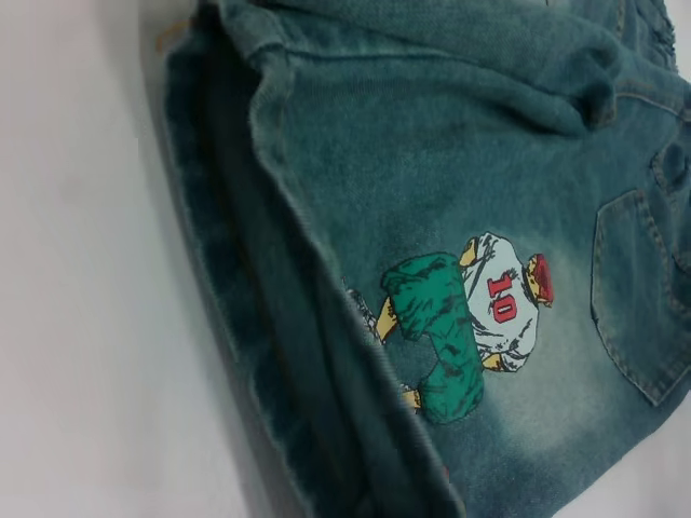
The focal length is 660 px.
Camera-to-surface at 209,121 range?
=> 16.9 cm
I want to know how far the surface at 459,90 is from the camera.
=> 25.8 cm
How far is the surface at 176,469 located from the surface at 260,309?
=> 4.5 cm
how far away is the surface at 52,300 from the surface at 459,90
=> 17.8 cm
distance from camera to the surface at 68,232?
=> 14.1 cm
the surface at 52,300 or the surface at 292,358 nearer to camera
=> the surface at 52,300
